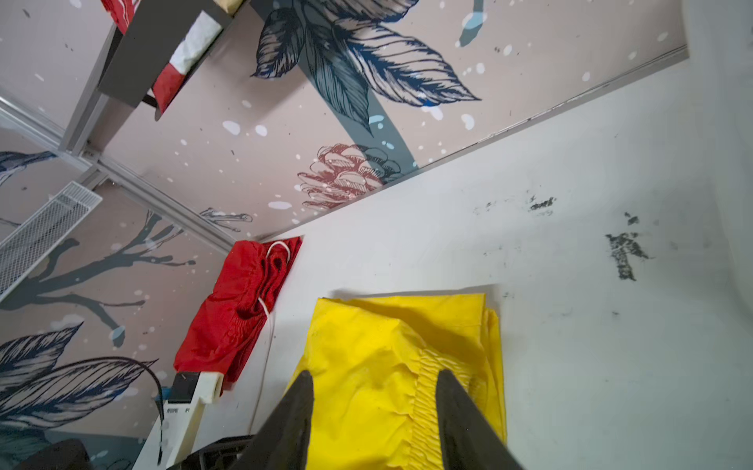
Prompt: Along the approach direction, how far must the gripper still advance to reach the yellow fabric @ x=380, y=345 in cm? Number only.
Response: 16.2

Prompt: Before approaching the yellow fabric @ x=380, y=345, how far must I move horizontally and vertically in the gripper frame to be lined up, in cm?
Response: right: 0.9, then down: 16.8

